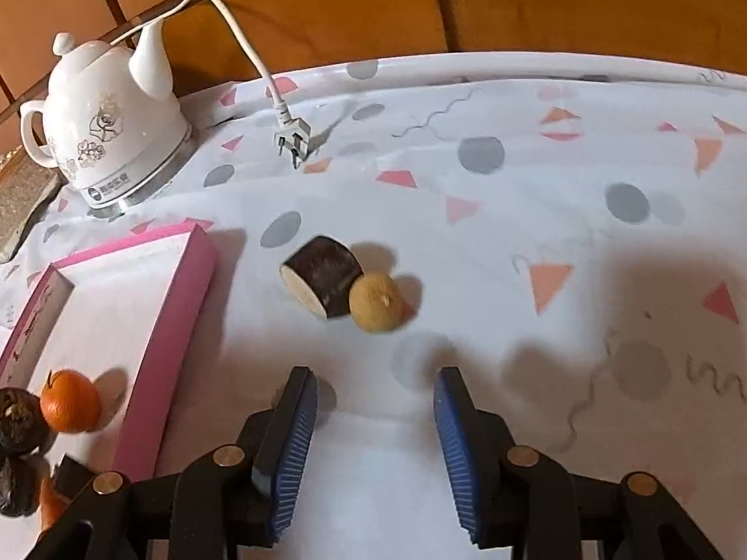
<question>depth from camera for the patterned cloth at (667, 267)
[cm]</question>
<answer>Approx. 18.6cm.</answer>
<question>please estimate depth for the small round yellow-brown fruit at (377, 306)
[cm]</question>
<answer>Approx. 18.8cm.</answer>
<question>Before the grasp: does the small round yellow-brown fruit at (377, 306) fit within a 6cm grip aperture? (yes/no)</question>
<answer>Yes.</answer>
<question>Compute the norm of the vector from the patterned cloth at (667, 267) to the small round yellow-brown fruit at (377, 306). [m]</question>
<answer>Approx. 0.162m.</answer>
